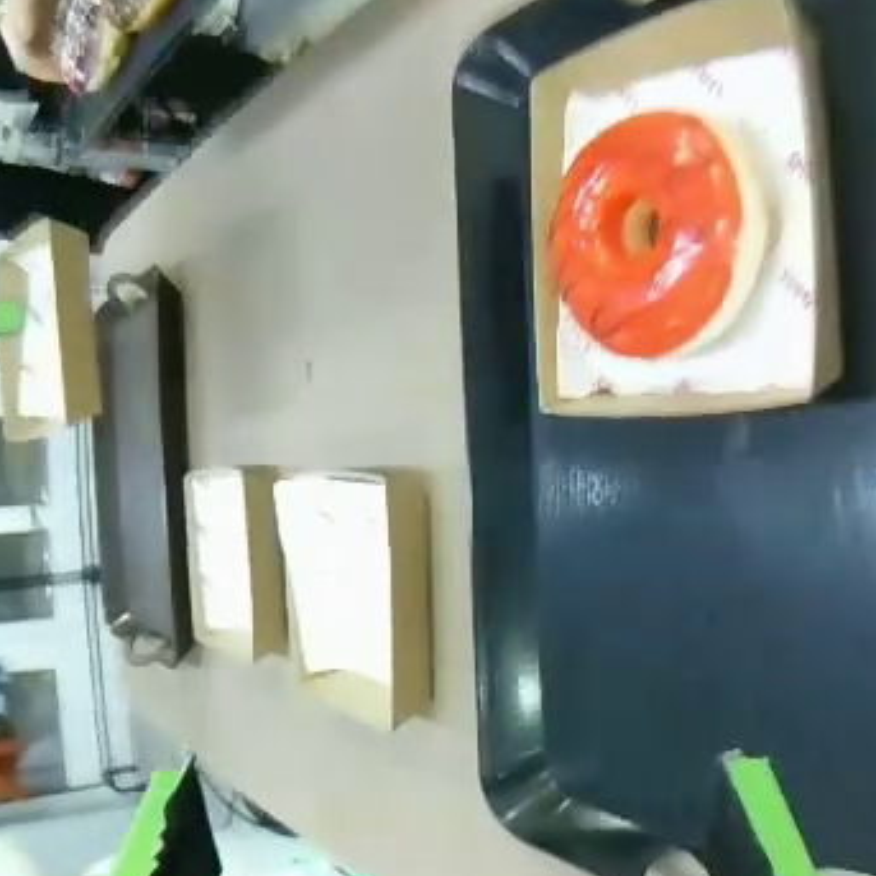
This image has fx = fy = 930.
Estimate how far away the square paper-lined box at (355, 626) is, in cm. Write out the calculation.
Physical size ≈ 14.8 cm
Opposite edges: (351, 474), (359, 719)
Size in the image = √((359 − 351)² + (719 − 474)²) = 245 px
Distance = focal length × physical size / size in the image = 930 × 14.8 / 245 = 56.2 cm
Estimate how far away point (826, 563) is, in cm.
30.1
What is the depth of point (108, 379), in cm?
104.5
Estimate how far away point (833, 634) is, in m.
0.301
